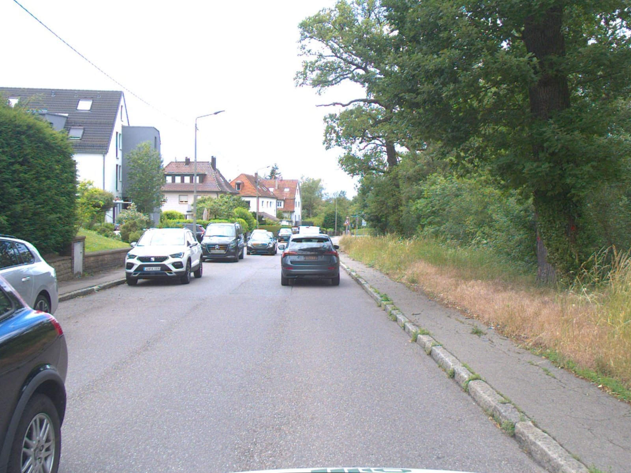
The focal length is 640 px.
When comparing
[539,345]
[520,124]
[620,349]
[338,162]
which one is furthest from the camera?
[338,162]

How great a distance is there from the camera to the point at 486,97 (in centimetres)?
1623

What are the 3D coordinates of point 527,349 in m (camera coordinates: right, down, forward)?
(2.74, 1.40, 8.19)

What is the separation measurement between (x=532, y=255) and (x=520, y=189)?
399 inches

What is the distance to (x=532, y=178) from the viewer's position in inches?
507

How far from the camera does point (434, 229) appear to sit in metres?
34.0

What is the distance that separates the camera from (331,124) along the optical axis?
5055 cm

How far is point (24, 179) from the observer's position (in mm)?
15364

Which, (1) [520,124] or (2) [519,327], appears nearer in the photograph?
(2) [519,327]

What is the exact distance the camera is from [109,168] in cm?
5646

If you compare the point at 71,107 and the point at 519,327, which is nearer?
the point at 519,327

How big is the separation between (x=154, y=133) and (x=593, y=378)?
59825 mm

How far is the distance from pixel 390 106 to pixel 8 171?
29.1 feet

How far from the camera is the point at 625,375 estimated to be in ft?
20.9

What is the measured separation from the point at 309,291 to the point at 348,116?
30.6 meters

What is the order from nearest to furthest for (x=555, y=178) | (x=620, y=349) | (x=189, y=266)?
(x=620, y=349) → (x=555, y=178) → (x=189, y=266)

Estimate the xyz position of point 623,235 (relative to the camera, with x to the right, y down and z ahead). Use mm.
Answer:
(8298, -33, 16988)

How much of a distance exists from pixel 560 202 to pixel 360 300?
5088mm

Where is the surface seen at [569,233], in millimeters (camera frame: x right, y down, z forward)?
(5753, -64, 14300)

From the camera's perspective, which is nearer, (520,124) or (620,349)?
(620,349)

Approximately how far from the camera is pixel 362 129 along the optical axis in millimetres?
47934

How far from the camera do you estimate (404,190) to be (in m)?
48.5

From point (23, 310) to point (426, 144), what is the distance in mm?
11643
